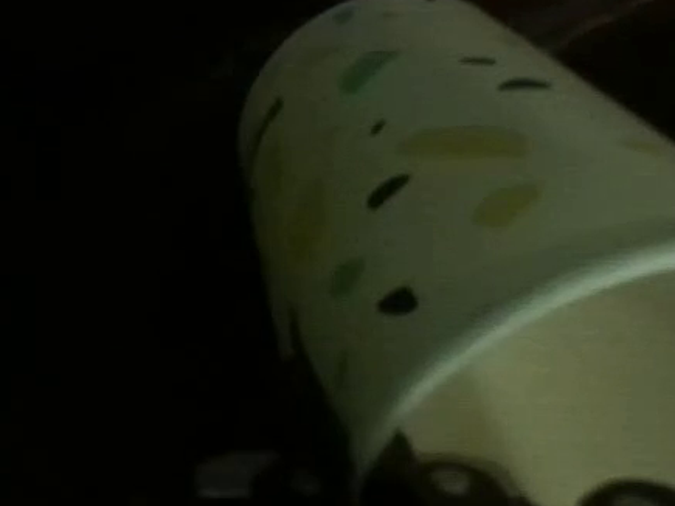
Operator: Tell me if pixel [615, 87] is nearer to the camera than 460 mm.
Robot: Yes
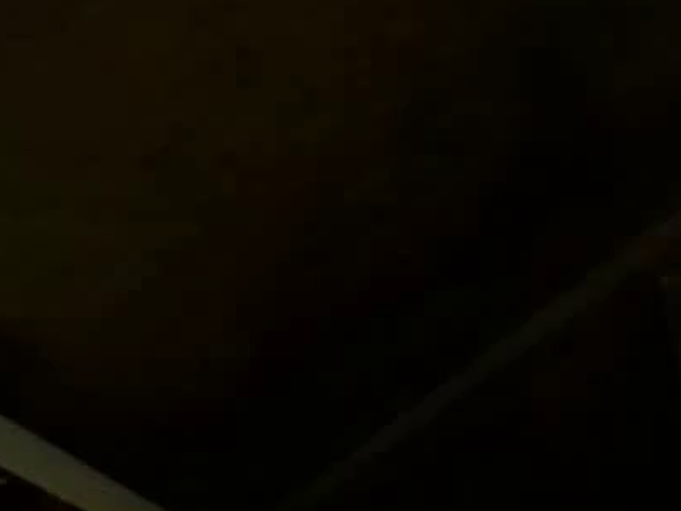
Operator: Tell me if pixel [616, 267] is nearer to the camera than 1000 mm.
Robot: Yes
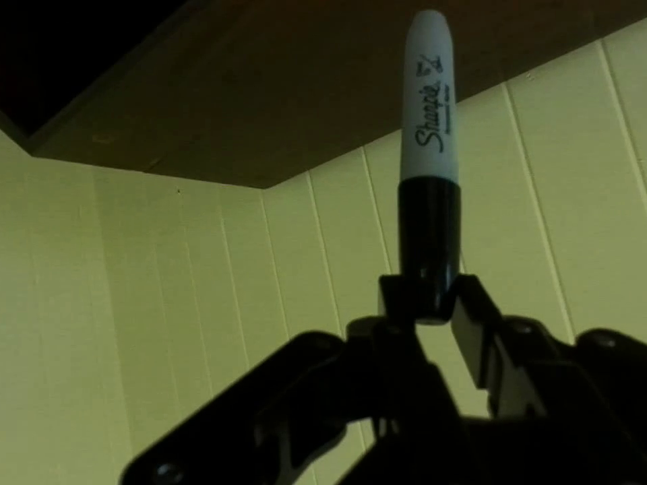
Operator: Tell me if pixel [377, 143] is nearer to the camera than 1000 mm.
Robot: Yes
